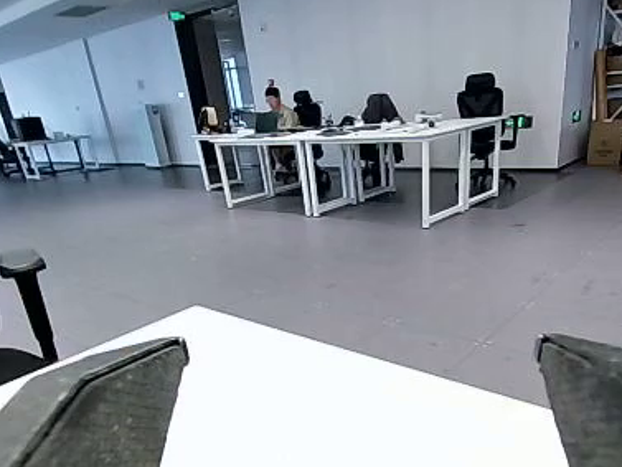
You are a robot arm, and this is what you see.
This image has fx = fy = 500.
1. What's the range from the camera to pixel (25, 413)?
~3 in.
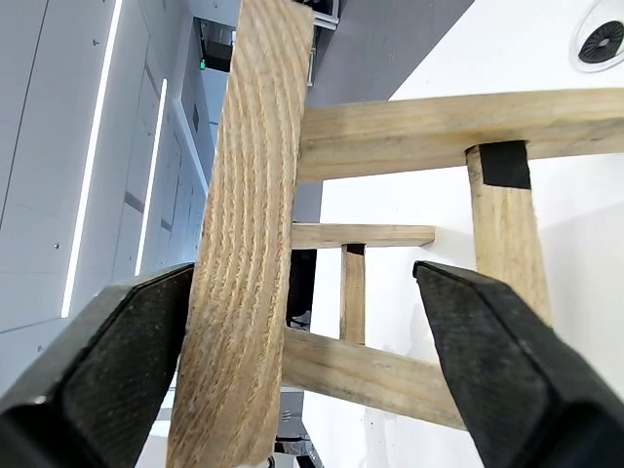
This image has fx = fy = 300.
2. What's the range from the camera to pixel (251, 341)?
~3 in.
